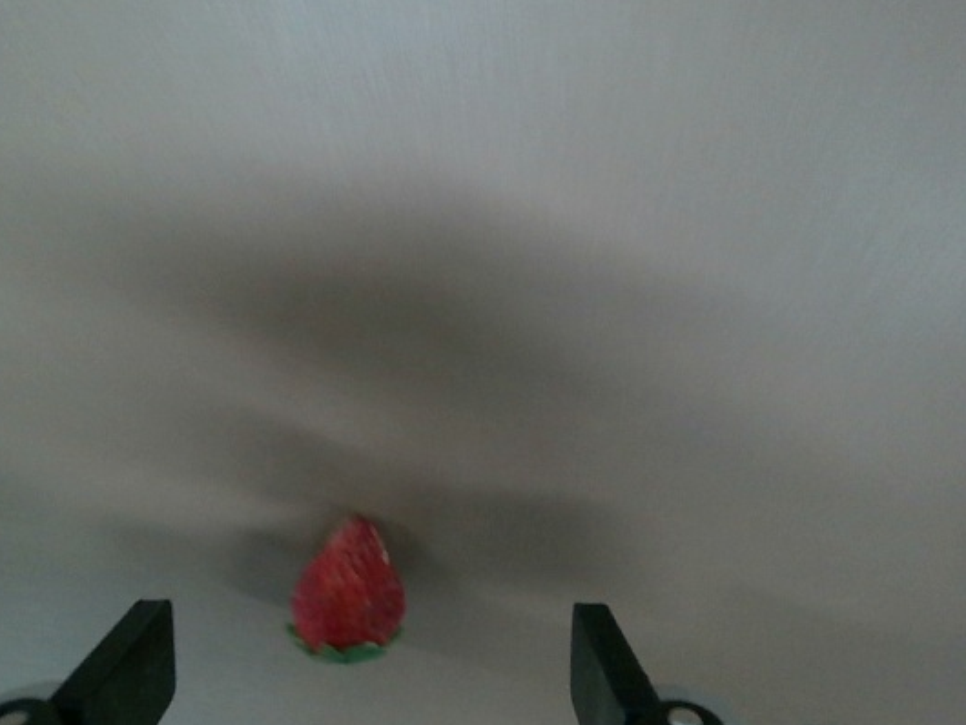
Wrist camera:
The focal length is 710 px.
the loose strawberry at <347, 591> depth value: 18.3 cm
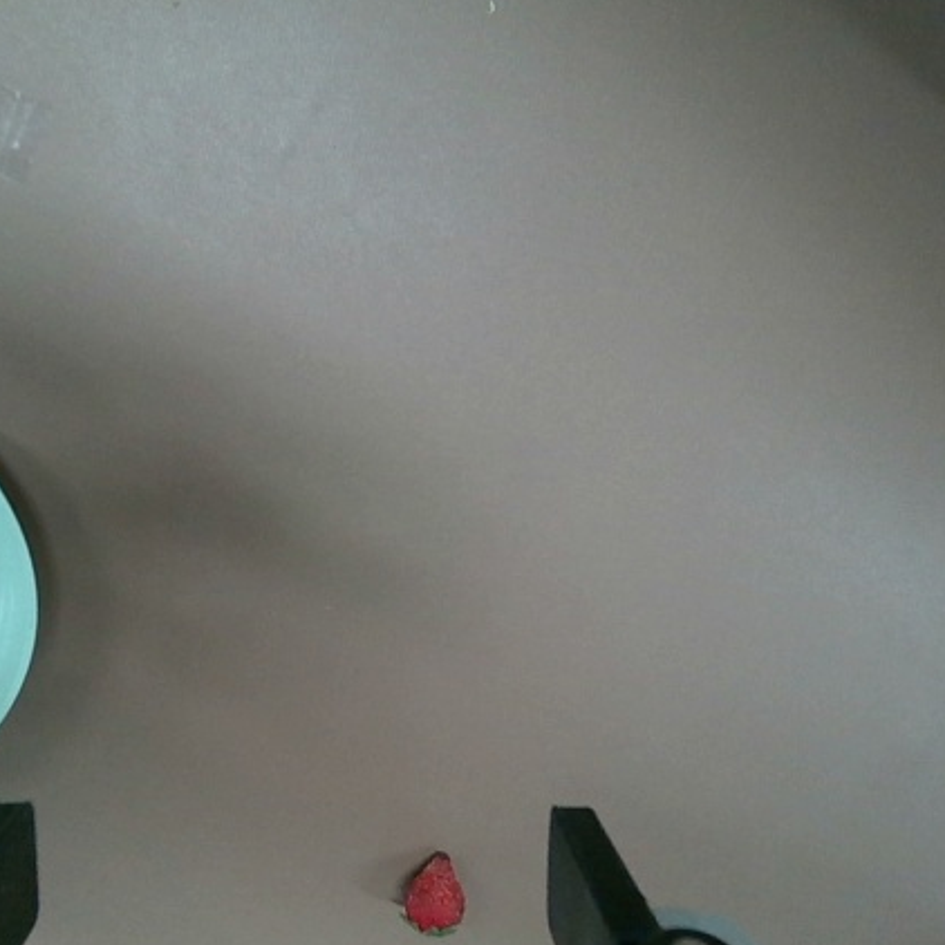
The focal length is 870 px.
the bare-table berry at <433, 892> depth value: 42.9 cm
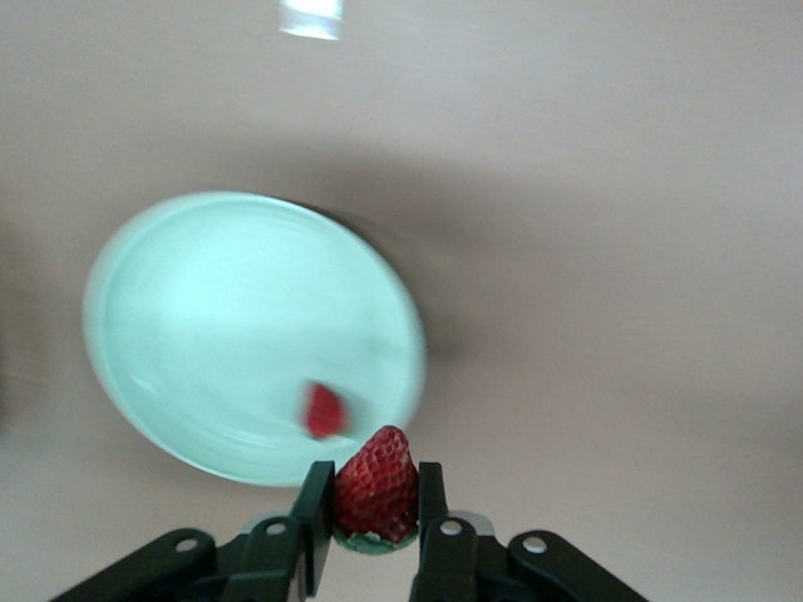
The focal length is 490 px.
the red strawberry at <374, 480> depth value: 14.3 cm
